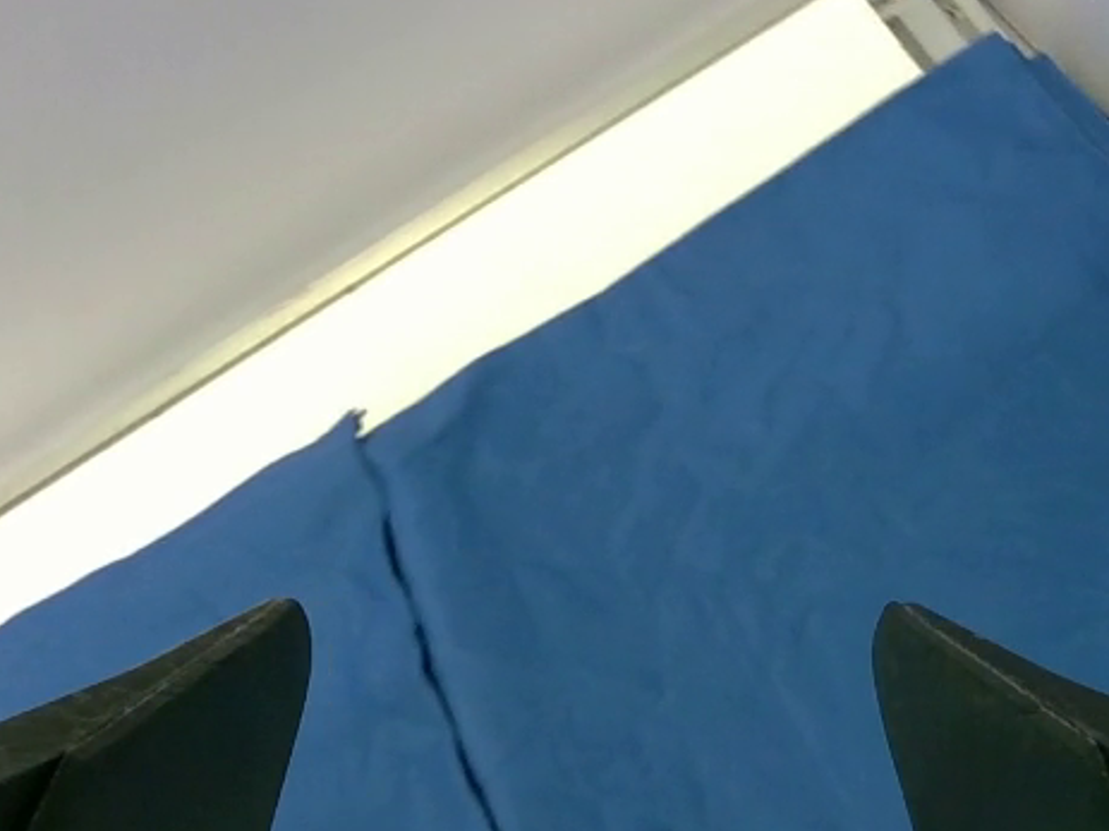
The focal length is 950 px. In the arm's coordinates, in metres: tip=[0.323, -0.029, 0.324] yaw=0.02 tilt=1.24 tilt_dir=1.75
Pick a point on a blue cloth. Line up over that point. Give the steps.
Blue cloth: at (961, 372)
Where the gripper would land: (876, 741)
Gap right in the picture ≈ 0.057 m
Gap up in the picture ≈ 0.175 m
Picture right, in the arm's axes = (cos(yaw), sin(yaw)) = (cos(0.02), sin(0.02)) = (1.000, 0.020)
Picture up, in the arm's axes = (-sin(yaw), cos(yaw)) = (-0.020, 1.000)
Move = gap right × picture right + gap up × picture up = 0.057 × (1.000, 0.020) + 0.175 × (-0.020, 1.000) = (0.054, 0.176) m
New position = tip + move = (0.323, -0.029) + (0.054, 0.176) = (0.377, 0.147) m
Length of the move = √(0.054² + 0.176²) = 0.184 m
Already lined up (within 0.02 m)? 0.184 ≥ 0.02, so no
